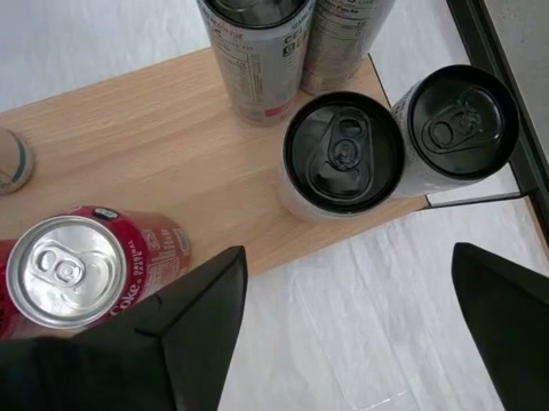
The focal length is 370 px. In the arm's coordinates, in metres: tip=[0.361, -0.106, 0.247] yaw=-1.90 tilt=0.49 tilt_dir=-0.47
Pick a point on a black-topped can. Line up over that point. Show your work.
Black-topped can: at (343, 159)
Spot straight below the gripper: (305, 258)
Offset right in the image ≈ 0.005 m
Offset up in the image ≈ 0.045 m
Image right, in the arm's axes = (cos(yaw), sin(yaw)) = (cos(-1.90), sin(-1.90)) = (-0.323, -0.946)
Image up, in the arm's axes = (-sin(yaw), cos(yaw)) = (0.946, -0.323)
Move = offset right × image right + offset up × image up = 0.005 × (-0.323, -0.946) + 0.045 × (0.946, -0.323) = (0.041, -0.019) m
New position = tip + move = (0.361, -0.106) + (0.041, -0.019) = (0.402, -0.125) m
Length of the move = √(0.041² + (-0.019)²) = 0.045 m
Lined up before the move (within 0.02 m)? 0.045 ≥ 0.02, so no
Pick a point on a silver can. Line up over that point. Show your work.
Silver can: at (256, 29)
Spot straight below the gripper: (305, 258)
Offset right in the image ≈ -0.035 m
Offset up in the image ≈ 0.106 m
Image right, in the arm's axes = (cos(yaw), sin(yaw)) = (cos(-1.90), sin(-1.90)) = (-0.323, -0.946)
Image up, in the arm's axes = (-sin(yaw), cos(yaw)) = (0.946, -0.323)
Move = offset right × image right + offset up × image up = -0.035 × (-0.323, -0.946) + 0.106 × (0.946, -0.323) = (0.112, -0.001) m
New position = tip + move = (0.361, -0.106) + (0.112, -0.001) = (0.473, -0.107) m
Length of the move = √(0.112² + (-0.001)²) = 0.112 m
Lined up before the move (within 0.02 m)? 0.112 ≥ 0.02, so no
